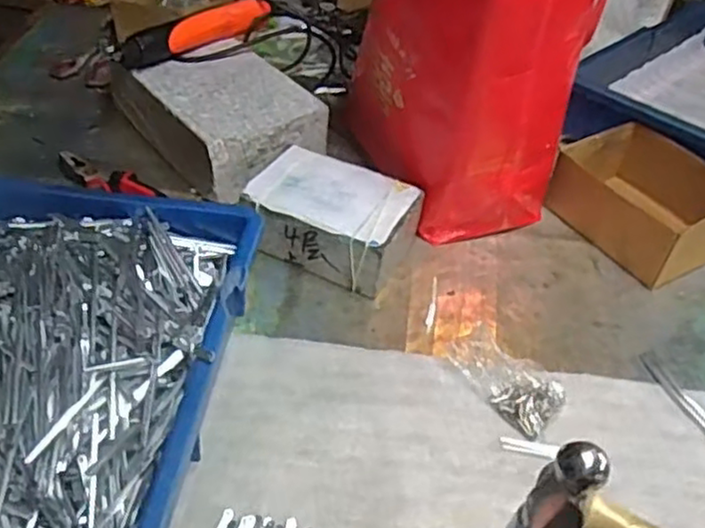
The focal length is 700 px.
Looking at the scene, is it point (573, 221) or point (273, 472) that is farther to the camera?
point (573, 221)

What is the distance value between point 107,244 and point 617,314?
1.462 ft

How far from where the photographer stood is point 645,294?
0.661 m

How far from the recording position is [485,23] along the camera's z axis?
1.746 feet

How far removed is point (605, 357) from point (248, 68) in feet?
1.495

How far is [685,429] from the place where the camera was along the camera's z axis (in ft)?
1.818

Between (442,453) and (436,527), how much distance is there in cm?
5.9

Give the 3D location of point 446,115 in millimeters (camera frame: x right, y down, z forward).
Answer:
(79, -126, 605)

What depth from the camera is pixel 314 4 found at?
3.398 feet

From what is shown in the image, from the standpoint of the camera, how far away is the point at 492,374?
0.558 meters

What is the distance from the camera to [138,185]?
69.0cm

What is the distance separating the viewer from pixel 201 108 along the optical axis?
27.26 inches

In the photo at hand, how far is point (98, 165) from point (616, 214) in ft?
1.682

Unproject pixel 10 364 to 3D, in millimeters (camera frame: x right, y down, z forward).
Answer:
(-229, 67, 455)

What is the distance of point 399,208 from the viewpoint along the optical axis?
0.626 meters

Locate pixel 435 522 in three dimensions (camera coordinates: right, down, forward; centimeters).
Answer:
(5.6, 17.7, 48.1)

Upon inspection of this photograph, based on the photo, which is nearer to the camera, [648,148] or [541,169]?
[541,169]

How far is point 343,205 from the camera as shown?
2.055 feet

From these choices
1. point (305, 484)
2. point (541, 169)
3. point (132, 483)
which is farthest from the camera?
point (541, 169)

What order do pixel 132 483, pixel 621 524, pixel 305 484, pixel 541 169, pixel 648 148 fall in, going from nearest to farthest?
pixel 621 524, pixel 132 483, pixel 305 484, pixel 541 169, pixel 648 148

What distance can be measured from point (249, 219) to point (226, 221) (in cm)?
2.8

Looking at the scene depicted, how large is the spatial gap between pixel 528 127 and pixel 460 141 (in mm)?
61

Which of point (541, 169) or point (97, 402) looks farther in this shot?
point (541, 169)
